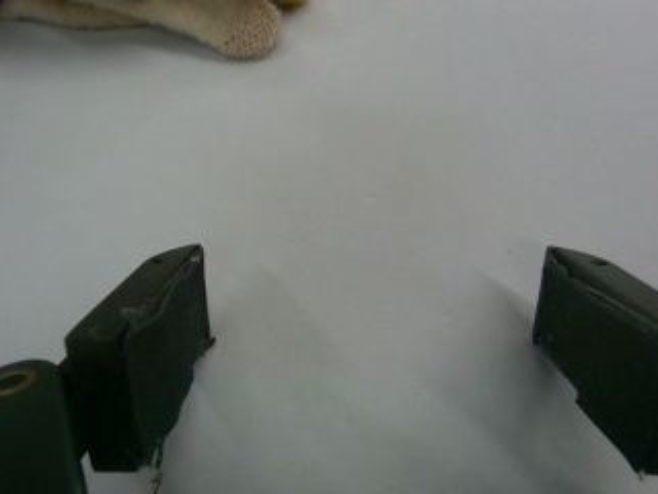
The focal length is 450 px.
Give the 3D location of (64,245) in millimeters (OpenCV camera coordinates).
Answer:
(-71, 0, 120)

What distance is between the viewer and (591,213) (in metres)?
0.124

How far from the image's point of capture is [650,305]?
6.8cm

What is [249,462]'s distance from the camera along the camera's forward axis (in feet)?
0.313

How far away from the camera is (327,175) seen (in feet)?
0.428

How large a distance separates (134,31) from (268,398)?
13.9cm

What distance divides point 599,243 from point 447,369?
0.057m

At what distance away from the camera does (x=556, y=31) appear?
0.523 ft

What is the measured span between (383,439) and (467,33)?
13.9cm

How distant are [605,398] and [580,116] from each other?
102 mm

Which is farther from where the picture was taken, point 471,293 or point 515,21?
point 515,21

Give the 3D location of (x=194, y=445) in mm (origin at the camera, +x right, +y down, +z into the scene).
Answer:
(-29, 43, 97)

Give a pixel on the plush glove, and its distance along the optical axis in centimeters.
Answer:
[155, 19], 15.6 centimeters

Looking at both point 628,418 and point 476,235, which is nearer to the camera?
point 628,418

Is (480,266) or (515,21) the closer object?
(480,266)

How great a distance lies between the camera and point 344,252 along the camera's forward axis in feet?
0.389

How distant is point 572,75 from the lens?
0.497 feet

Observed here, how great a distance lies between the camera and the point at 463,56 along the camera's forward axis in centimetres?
15.3
